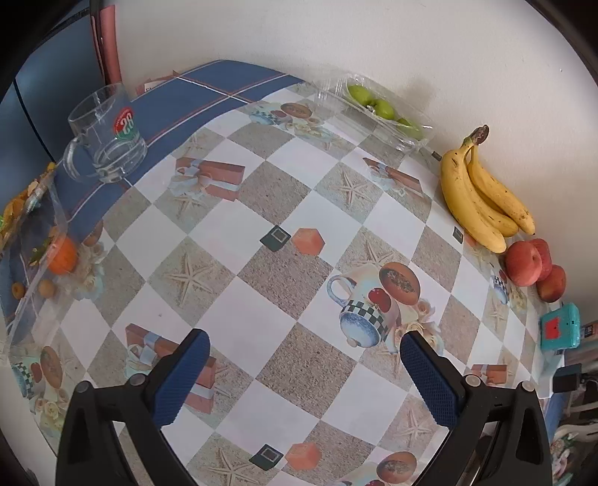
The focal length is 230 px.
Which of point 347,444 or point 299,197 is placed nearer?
point 347,444

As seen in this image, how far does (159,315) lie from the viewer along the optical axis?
17.2cm

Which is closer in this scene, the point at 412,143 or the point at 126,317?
the point at 126,317

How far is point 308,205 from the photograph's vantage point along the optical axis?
23.6cm

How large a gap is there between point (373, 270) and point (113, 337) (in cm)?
26.6

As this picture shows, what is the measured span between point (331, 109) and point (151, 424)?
426 millimetres

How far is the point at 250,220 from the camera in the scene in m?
0.220

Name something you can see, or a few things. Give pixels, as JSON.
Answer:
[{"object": "glass mug", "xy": [108, 135]}, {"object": "orange", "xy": [62, 254]}]

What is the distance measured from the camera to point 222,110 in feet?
0.932

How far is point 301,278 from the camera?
0.682ft

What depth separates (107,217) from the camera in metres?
0.192

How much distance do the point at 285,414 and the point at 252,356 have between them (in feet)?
0.187

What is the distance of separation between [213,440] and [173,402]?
4.94 inches

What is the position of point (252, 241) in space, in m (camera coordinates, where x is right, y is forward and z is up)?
(-0.048, 0.213, 0.021)

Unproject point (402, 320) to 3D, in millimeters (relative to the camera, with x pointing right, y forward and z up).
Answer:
(98, 208, -57)

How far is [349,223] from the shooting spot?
23.7 centimetres

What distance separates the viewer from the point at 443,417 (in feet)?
0.196

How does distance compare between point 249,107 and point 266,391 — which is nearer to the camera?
point 266,391
